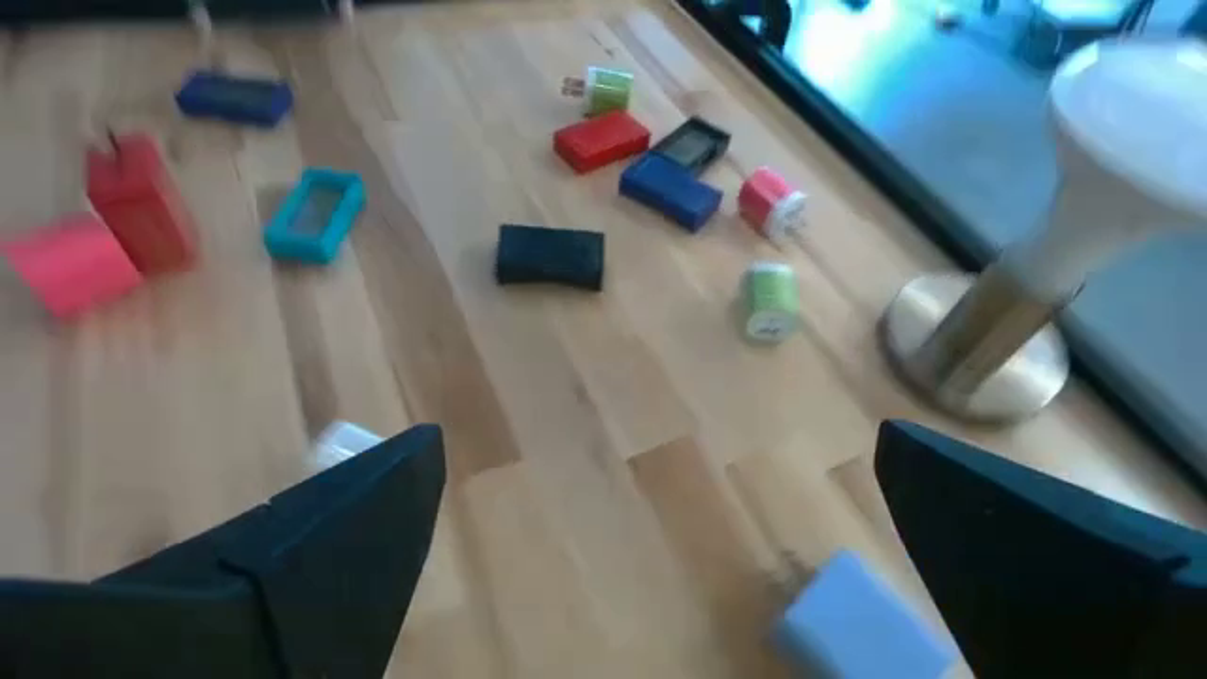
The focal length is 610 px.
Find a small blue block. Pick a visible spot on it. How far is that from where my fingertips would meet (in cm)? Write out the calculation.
Where the fingertips would meet: pixel (675, 442), depth ≈ 10.9 cm
Small blue block: pixel (661, 185), depth ≈ 40.2 cm
Forward = object depth − fingertip depth = 40.2 − 10.9 = 29.3 cm
Right of the fingertips ≈ 1.9 cm
Down from the fingertips ≈ -11.9 cm
Straight-line distance = √(forward² + right² + down²) = √(29.3² + 1.9² + (-11.9)²) = 31.7 cm
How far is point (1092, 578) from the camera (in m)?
0.065
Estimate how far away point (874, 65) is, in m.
2.470
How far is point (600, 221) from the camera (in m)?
0.396
